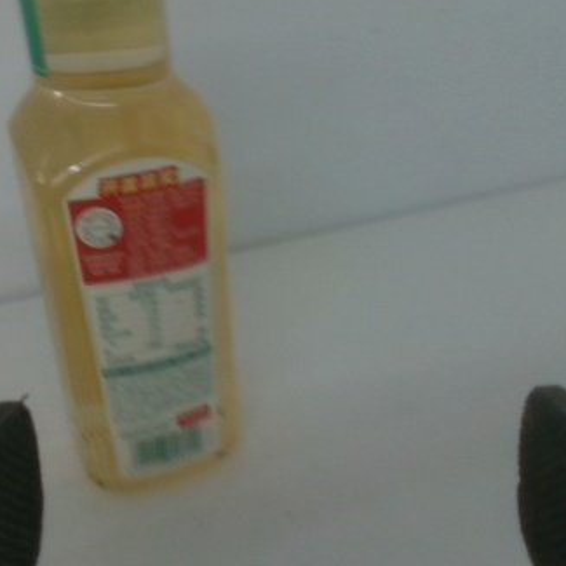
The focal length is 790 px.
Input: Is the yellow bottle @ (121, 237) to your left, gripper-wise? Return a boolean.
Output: true
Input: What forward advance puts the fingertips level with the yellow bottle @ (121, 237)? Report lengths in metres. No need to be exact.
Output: 0.12 metres more.
